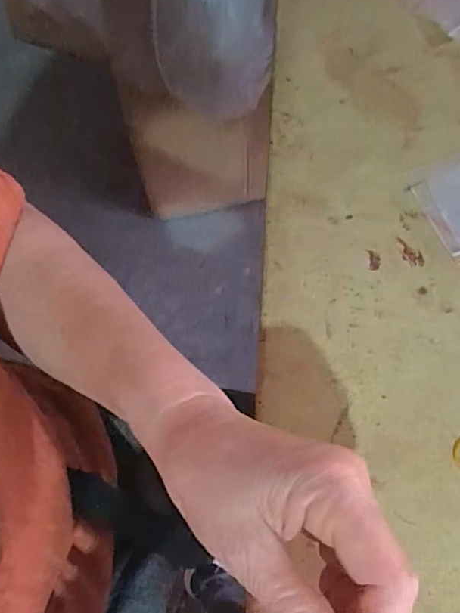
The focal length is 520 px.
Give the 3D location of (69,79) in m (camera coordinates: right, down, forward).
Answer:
(-0.260, -0.366, 0.924)

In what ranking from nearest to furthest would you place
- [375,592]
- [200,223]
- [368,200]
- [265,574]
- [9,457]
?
[375,592], [265,574], [9,457], [368,200], [200,223]

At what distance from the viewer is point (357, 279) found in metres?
0.35

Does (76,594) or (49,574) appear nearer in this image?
(49,574)

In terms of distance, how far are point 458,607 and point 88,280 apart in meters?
0.28

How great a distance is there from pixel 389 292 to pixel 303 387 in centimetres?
9.0

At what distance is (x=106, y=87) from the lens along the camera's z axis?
910mm

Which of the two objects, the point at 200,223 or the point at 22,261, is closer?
the point at 22,261

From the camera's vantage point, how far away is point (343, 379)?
31.7cm

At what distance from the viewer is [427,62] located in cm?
42.7

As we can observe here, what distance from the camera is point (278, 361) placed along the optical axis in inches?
12.51

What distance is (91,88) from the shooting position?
925mm

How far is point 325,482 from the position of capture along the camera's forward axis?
7.38 inches

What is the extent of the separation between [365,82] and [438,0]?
0.399ft

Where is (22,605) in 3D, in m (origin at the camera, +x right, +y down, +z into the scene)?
(-0.120, 0.173, 0.291)

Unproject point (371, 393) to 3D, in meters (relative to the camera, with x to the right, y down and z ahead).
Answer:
(0.087, 0.054, 0.312)

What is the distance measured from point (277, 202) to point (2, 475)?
0.24 metres

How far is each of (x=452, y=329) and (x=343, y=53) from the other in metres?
0.24

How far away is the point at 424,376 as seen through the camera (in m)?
0.32

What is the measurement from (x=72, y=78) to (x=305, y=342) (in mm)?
771

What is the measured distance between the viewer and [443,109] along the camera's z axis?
1.346 ft

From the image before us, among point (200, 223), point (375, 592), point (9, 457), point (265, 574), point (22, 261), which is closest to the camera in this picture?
point (375, 592)

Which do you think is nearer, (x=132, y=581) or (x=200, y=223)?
(x=132, y=581)
